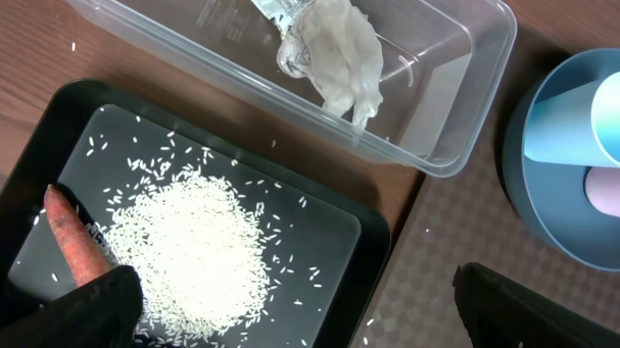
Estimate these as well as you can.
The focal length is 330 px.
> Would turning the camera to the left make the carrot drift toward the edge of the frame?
No
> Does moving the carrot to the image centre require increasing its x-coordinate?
Yes
